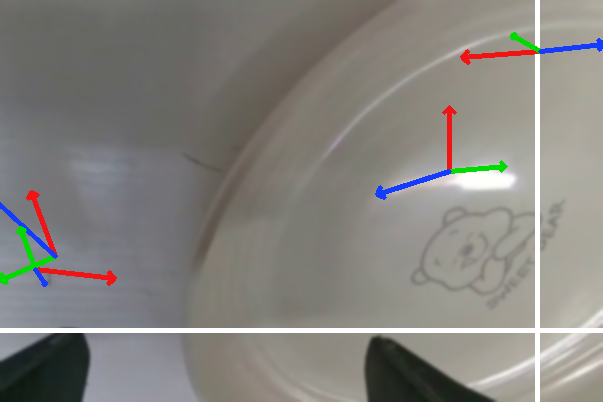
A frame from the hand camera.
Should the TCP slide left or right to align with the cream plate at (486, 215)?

Right.

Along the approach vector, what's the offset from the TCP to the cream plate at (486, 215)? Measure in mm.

About 52 millimetres.

